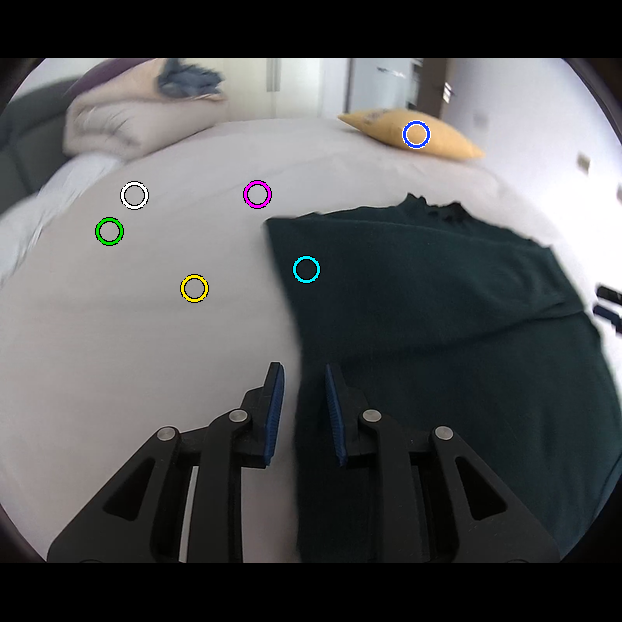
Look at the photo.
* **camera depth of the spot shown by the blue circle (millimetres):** 527
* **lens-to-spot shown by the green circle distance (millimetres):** 322
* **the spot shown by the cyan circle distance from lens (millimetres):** 227
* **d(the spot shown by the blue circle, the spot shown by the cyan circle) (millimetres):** 686
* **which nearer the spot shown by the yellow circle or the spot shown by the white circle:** spot shown by the yellow circle
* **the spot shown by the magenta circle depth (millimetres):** 367
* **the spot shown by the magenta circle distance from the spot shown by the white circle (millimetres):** 323
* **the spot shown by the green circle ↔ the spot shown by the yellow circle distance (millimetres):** 291
